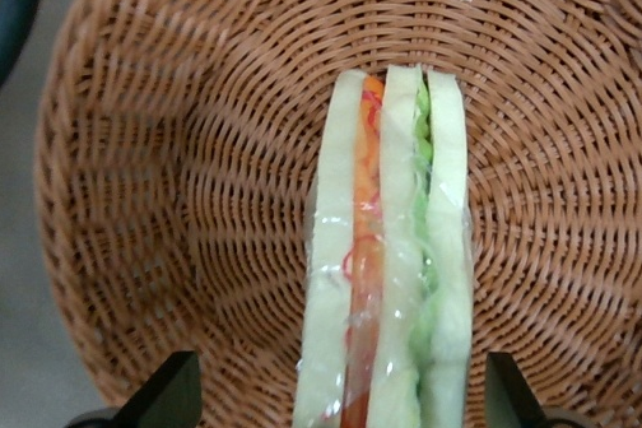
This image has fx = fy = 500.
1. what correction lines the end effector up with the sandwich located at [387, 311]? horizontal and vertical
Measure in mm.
Right: 13 mm and up: 27 mm.
